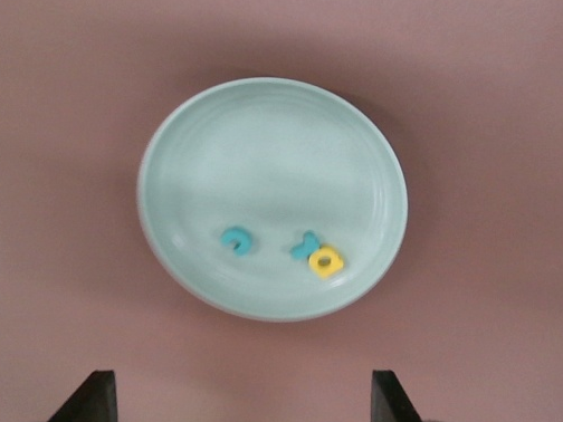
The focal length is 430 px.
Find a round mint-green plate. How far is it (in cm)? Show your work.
Location: (270, 133)
Edges: (137, 199), (407, 199)
Size in the image = 407 - 137 = 270 px
Physical size ≈ 19.8 cm
Depth = focal length * physical size / size in the image = 430 * 19.8 / 270 = 31.5 cm
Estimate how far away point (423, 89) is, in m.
0.294
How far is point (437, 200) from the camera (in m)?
0.331
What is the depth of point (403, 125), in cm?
30.7
